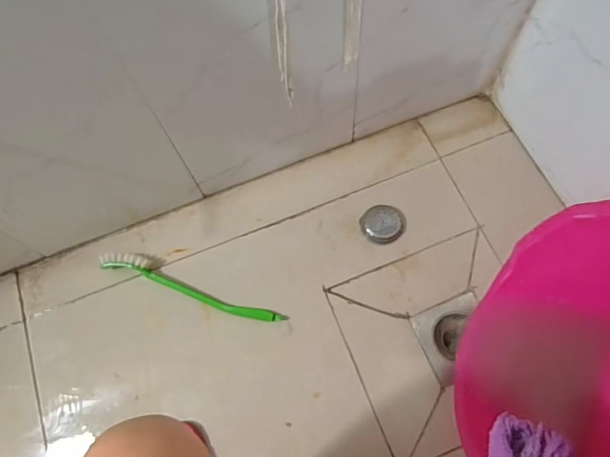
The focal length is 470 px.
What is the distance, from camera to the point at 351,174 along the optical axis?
0.905 meters

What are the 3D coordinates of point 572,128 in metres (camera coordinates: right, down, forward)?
(0.440, -0.165, 0.768)

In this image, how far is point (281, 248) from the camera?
84.7 cm

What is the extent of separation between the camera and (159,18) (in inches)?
20.47

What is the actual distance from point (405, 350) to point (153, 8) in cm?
62.2

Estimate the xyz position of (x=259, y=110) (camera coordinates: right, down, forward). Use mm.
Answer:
(-71, -183, 723)

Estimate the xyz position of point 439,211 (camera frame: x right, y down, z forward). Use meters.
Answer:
(0.251, -0.032, 0.870)

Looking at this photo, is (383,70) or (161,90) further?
(383,70)

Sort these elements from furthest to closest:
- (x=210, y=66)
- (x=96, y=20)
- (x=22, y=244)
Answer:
(x=22, y=244)
(x=210, y=66)
(x=96, y=20)

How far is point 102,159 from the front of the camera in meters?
0.687

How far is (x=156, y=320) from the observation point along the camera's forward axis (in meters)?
0.807

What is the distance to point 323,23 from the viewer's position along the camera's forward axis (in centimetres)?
60.4

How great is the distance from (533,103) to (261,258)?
22.05 inches

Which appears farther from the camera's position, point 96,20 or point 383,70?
point 383,70

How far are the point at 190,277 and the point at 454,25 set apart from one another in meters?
0.600

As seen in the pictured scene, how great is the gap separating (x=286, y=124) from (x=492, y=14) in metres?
0.366

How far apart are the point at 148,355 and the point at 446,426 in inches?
19.72

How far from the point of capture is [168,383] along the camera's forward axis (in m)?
0.768

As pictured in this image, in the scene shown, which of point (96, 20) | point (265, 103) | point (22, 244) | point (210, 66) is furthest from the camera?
point (22, 244)

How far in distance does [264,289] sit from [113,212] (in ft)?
0.975

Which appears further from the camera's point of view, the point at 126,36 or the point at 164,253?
the point at 164,253

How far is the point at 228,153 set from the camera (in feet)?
2.643

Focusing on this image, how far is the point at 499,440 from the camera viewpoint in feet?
1.585
